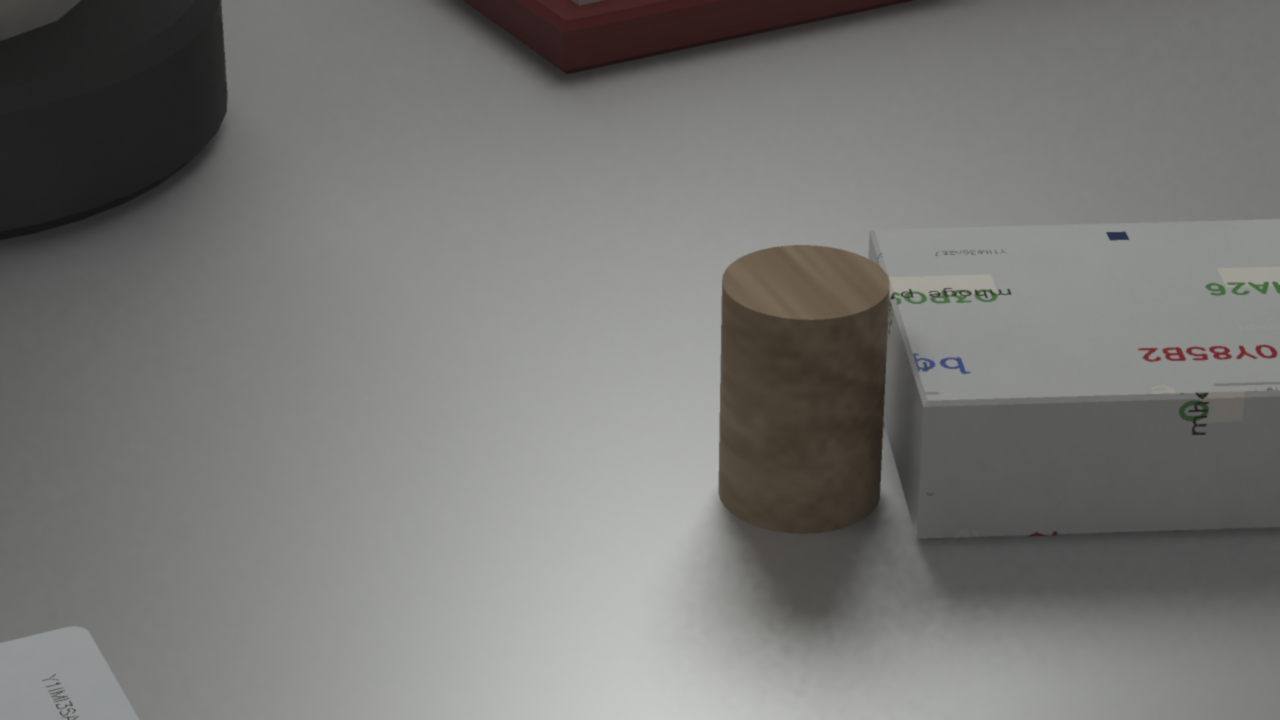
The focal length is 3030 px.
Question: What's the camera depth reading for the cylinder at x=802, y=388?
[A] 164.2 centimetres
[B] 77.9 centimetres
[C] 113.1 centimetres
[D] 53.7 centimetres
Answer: [D] 53.7 centimetres

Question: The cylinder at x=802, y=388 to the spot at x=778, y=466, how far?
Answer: 1.7 centimetres.

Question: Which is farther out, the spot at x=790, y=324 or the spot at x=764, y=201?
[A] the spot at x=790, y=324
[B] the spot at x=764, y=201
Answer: [B] the spot at x=764, y=201

